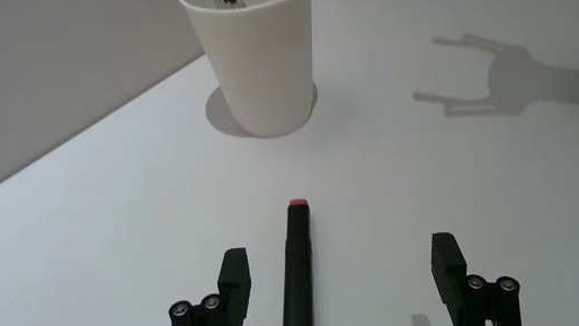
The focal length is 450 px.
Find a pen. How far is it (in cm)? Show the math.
Location: (295, 266)
Edge pixels: (284, 279), (312, 279)
Apparent size = 312 − 284 = 28 px
Actual size ≈ 1.5 cm
Distance from the camera = focal length × actual size ÷ apparent size = 450 × 1.5 ÷ 28 = 24.1 cm
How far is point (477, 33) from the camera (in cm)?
43.5
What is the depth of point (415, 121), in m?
0.346
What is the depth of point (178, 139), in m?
0.344
